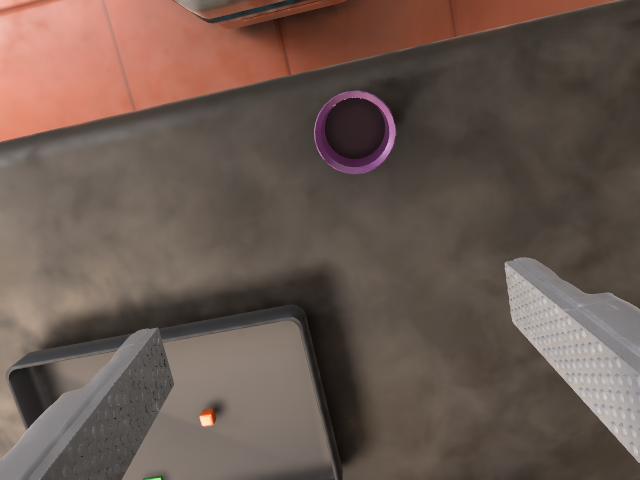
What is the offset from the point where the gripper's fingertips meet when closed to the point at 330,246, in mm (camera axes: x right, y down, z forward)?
(2, -27, 187)

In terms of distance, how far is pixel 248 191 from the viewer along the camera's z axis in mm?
387

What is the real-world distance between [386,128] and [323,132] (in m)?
0.040

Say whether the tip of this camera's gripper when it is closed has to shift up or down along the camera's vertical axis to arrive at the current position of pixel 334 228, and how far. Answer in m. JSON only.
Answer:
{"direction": "up", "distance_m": 0.039}

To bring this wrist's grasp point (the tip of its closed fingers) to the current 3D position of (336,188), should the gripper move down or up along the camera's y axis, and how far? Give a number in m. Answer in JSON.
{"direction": "up", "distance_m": 0.067}

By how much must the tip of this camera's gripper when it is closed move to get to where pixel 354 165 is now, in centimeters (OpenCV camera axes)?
(1.6, -7.7, 13.3)

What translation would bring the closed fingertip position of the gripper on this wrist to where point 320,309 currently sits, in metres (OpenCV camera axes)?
(-0.005, 0.019, 0.200)

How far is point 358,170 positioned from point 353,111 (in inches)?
2.25

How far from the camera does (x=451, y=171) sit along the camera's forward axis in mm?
375

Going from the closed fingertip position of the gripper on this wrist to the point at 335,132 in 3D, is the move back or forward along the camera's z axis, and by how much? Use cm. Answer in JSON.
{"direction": "forward", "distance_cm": 16.4}

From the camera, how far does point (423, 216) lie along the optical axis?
1.259 feet

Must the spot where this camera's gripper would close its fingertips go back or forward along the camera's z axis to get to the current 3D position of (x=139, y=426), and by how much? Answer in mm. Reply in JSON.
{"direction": "back", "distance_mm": 32}

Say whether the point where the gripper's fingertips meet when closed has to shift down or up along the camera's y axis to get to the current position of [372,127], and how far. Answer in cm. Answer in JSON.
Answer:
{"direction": "up", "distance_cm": 10.6}

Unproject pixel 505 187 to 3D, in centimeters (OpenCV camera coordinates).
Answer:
(12.6, -3.6, 37.5)

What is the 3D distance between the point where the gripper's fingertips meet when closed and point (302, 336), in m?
0.174

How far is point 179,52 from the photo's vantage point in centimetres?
107.1

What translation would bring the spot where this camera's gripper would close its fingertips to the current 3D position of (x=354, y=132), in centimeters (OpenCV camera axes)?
(1.8, -10.3, 16.4)

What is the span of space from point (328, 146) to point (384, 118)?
4.0 cm

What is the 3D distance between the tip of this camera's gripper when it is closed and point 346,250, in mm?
189

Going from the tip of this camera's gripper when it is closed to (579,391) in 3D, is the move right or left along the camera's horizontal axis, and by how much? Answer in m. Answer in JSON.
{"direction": "right", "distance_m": 0.064}
